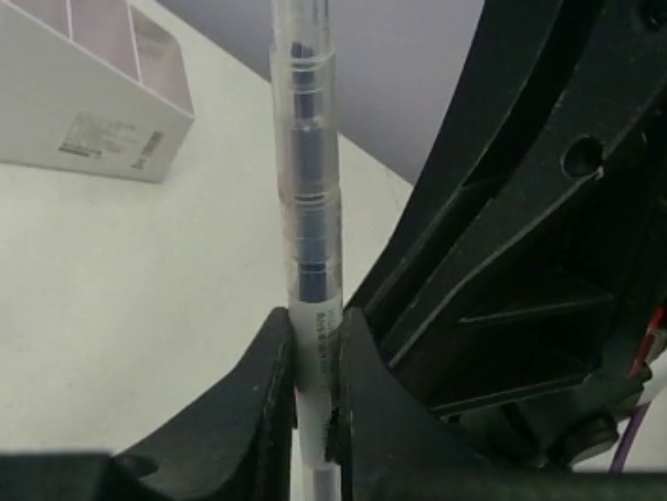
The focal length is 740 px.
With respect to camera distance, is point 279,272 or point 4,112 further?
point 279,272

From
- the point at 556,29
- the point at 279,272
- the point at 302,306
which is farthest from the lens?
the point at 279,272

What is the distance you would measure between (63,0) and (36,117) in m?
0.078

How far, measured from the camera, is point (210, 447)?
82mm

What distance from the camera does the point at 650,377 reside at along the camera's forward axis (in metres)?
0.388

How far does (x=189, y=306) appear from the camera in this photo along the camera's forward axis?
0.511 metres

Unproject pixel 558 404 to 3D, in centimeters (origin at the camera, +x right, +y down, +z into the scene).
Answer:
(13.3, 9.1, 43.2)

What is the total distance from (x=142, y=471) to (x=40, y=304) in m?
0.421

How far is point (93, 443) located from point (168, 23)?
1.445ft

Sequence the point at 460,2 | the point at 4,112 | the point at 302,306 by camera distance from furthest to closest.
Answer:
the point at 460,2 > the point at 4,112 > the point at 302,306

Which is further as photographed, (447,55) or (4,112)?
(447,55)

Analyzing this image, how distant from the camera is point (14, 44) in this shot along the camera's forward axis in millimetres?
439

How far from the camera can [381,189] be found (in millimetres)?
705

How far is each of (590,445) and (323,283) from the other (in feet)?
1.160

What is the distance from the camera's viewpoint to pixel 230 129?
655 mm

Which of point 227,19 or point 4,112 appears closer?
point 4,112

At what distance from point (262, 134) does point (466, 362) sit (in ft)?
1.720

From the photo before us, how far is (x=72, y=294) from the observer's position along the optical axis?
47.4 centimetres

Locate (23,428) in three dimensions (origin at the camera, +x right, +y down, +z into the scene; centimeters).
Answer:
(-17.0, 9.8, 40.8)

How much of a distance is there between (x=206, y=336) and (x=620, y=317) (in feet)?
1.176

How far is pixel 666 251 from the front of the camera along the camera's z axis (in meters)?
0.175

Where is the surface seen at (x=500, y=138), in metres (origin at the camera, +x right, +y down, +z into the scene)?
(0.038, -0.026, 0.168)

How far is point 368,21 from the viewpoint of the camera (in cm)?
70.5
